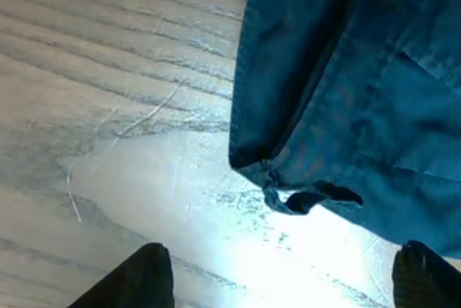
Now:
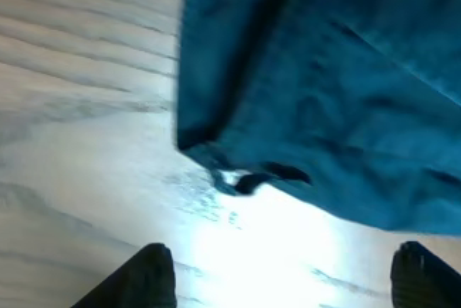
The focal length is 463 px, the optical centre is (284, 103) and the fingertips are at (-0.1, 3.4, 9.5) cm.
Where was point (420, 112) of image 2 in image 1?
out of view
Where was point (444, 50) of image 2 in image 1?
out of view
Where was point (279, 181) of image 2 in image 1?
[331, 202]
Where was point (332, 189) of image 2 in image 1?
[383, 211]
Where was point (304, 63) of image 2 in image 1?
[359, 85]
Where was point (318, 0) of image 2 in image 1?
[375, 25]
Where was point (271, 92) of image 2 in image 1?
[326, 113]
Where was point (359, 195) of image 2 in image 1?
[410, 218]
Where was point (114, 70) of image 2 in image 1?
[177, 91]
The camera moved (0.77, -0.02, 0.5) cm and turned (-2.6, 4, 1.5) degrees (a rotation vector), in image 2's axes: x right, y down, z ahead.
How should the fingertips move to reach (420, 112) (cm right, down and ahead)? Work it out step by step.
In image 1: out of view, so can't triangulate
Depth ≈ 15.6 cm
Right of the camera = (x - centre x) * depth / focal length = (420 - 284) * 15.6 / 463 = 4.6 cm
Down from the camera = (y - centre y) * depth / focal length = (112 - 103) * 15.6 / 463 = 0.3 cm
From the fingertips = (right, down, depth) - fingertips = (4.6, 0.3, 15.6) - (-0.1, 3.4, 9.5) = (4.7, -3.1, 6.1) cm
Would closing now pinch that exact spot? no
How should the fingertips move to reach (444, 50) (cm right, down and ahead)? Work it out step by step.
In image 1: out of view, so can't triangulate
Depth ≈ 15.1 cm
Right of the camera = (x - centre x) * depth / focal length = (444 - 284) * 15.1 / 463 = 5.2 cm
Down from the camera = (y - centre y) * depth / focal length = (50 - 103) * 15.1 / 463 = -1.7 cm
From the fingertips = (right, down, depth) - fingertips = (5.2, -1.7, 15.1) - (-0.1, 3.4, 9.5) = (5.3, -5.1, 5.6) cm
Would closing now pinch that exact spot? no
